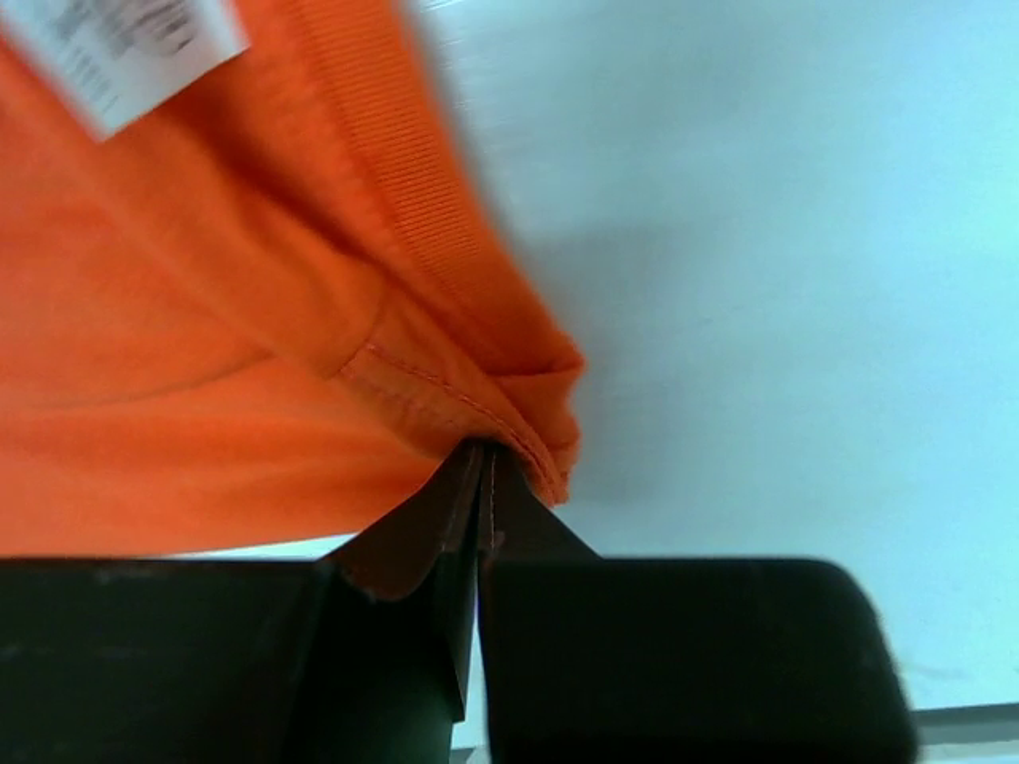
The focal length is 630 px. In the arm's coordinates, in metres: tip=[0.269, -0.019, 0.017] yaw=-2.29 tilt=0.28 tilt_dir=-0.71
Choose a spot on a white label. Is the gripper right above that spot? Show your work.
White label: at (136, 48)
Going straight down, the gripper lands at: (484, 443)
Gap right in the picture: about -0.054 m
Gap up in the picture: about 0.087 m
Picture right, in the arm's axes = (cos(yaw), sin(yaw)) = (cos(-2.29), sin(-2.29)) = (-0.659, -0.752)
Picture up, in the arm's axes = (-sin(yaw), cos(yaw)) = (0.752, -0.659)
Move = gap right * picture right + gap up * picture up = -0.054 * (-0.659, -0.752) + 0.087 * (0.752, -0.659) = (0.101, -0.017) m
Goal = tip + move = (0.269, -0.019) + (0.101, -0.017) = (0.370, -0.036) m
Distance to move = sqrt(0.101^2 + (-0.017)^2) = 0.102 m
Lined up (within 0.02 m)? 0.102 >= 0.02, so no
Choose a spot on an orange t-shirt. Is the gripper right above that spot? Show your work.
Orange t-shirt: at (207, 398)
Going straight down, the gripper lands at: (484, 443)
Gap right in the picture: about -0.063 m
Gap up in the picture: about 0.017 m
Picture right, in the arm's axes = (cos(yaw), sin(yaw)) = (cos(-2.29), sin(-2.29)) = (-0.659, -0.752)
Picture up, in the arm's axes = (-sin(yaw), cos(yaw)) = (0.752, -0.659)
Move = gap right * picture right + gap up * picture up = -0.063 * (-0.659, -0.752) + 0.017 * (0.752, -0.659) = (0.054, 0.036) m
Goal = tip + move = (0.269, -0.019) + (0.054, 0.036) = (0.323, 0.017) m
Distance to move = sqrt(0.054^2 + 0.036^2) = 0.065 m
Lined up (within 0.02 m)? 0.065 >= 0.02, so no
